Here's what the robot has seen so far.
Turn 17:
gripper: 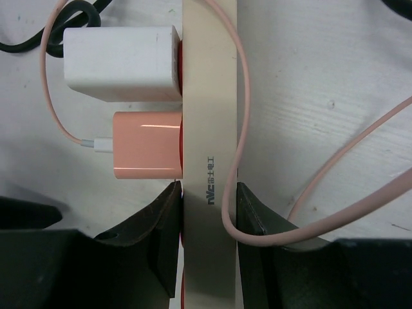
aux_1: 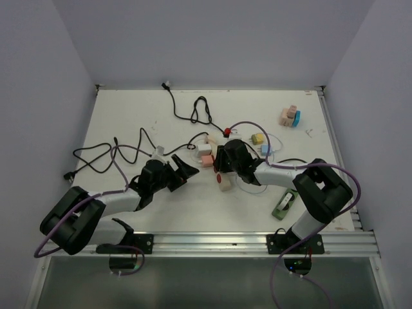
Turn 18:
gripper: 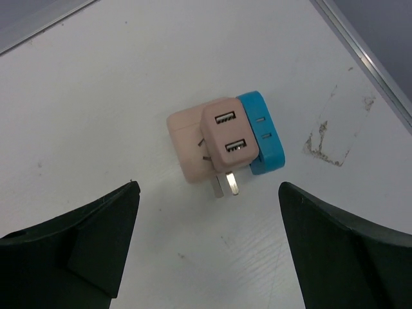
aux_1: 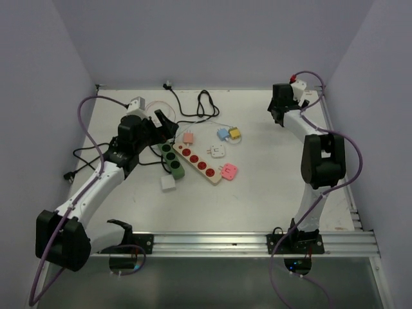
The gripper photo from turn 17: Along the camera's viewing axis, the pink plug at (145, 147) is 6 inches out.
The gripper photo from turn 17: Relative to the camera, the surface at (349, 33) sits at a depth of 6 inches.
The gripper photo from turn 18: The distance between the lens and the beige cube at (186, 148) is 8 inches.
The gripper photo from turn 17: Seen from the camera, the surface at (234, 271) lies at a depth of 5 inches.
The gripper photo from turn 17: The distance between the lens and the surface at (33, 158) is 9 inches.
